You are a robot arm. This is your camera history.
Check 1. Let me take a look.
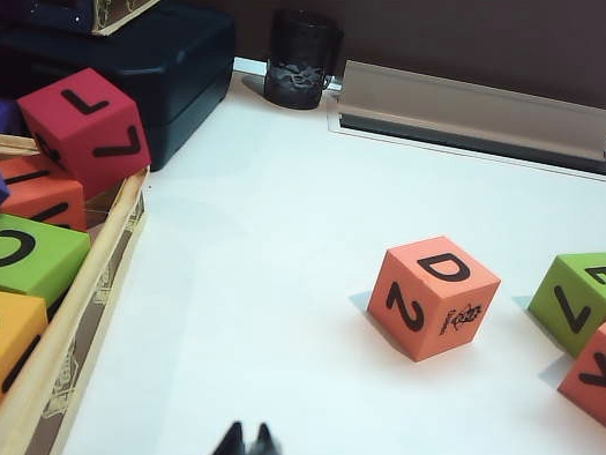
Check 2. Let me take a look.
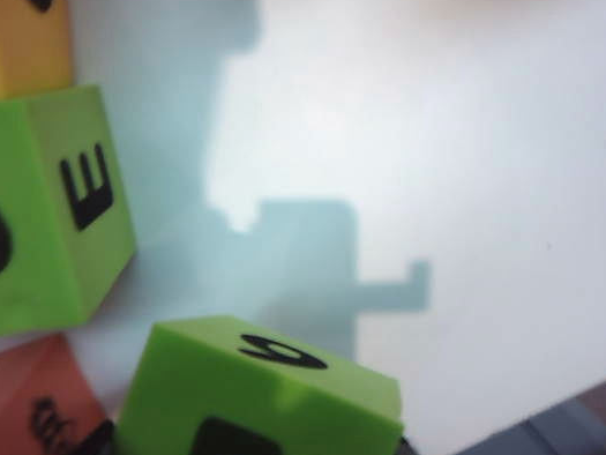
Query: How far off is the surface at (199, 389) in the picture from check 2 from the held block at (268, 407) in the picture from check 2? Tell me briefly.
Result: Around 0.5 inches.
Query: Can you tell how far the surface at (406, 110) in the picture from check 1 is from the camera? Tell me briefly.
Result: The surface at (406, 110) in the picture from check 1 sits about 27.5 inches away.
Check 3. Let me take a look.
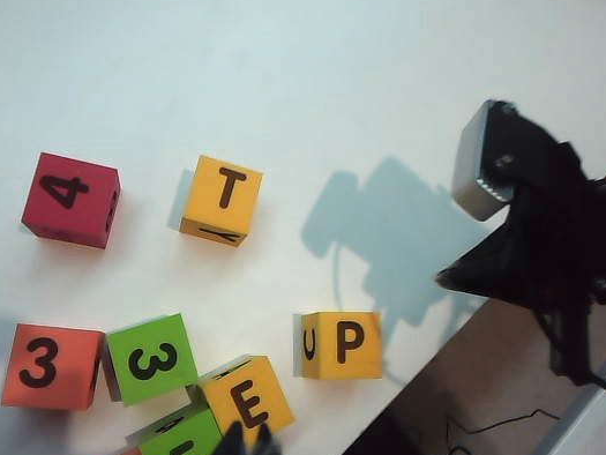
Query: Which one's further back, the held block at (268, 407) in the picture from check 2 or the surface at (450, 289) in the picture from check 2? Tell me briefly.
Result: The surface at (450, 289) in the picture from check 2 is further away.
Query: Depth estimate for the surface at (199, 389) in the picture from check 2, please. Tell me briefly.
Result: Roughly 3.8 inches.
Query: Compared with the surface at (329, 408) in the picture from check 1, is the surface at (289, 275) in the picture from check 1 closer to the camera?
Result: no
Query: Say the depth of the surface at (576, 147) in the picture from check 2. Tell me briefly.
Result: I'd estimate 6.6 inches.
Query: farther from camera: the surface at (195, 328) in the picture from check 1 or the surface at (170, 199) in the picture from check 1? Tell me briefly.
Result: The surface at (170, 199) in the picture from check 1, it's more distant.
